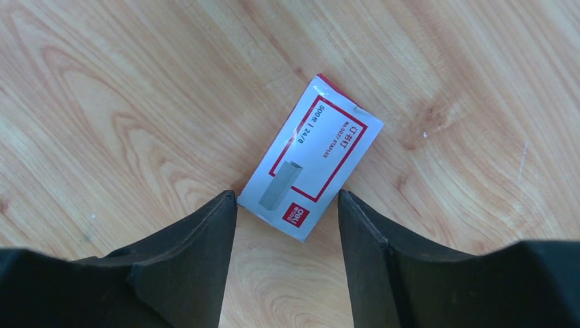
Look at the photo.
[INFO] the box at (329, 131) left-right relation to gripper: right
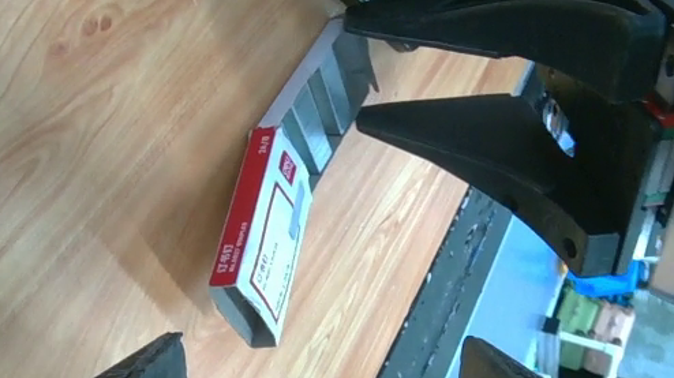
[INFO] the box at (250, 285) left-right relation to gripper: left
